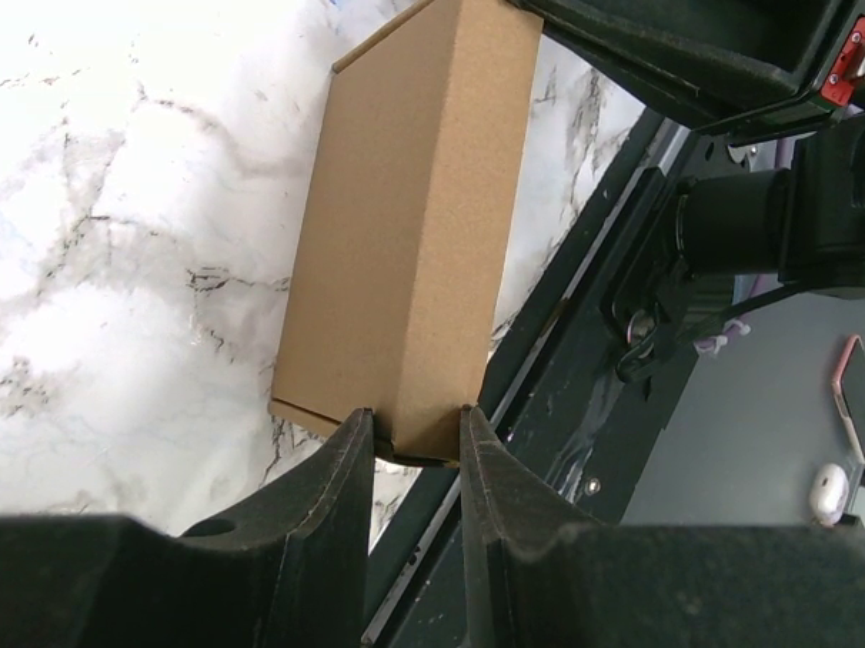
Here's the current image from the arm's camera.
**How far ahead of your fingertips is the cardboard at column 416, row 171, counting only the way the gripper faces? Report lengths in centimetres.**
Approximately 4.8 centimetres.

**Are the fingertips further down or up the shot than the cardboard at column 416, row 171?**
Down.

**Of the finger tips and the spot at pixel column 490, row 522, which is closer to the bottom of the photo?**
The spot at pixel column 490, row 522.

